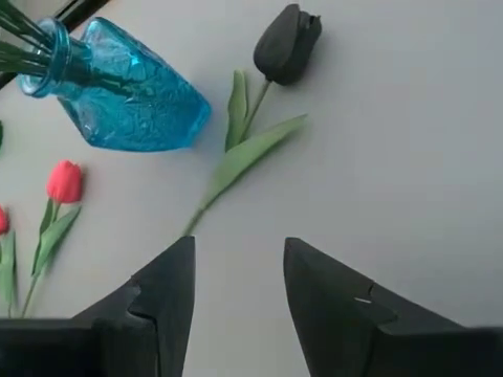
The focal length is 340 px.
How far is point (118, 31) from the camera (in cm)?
21.2
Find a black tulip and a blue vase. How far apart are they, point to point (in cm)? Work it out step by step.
Black tulip: pixel (286, 44), depth: about 20.8 cm
Blue vase: pixel (130, 93), depth: about 21.1 cm
Difference across the image: about 10.1 cm
Depth difference = 21.1 - 20.8 = 0.3 cm
Distance = sqrt(difference across the image^2 + depth difference^2) = sqrt(10.1^2 + 0.3^2) = 10.1 cm
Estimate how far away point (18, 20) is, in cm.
17.2
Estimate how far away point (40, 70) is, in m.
0.184
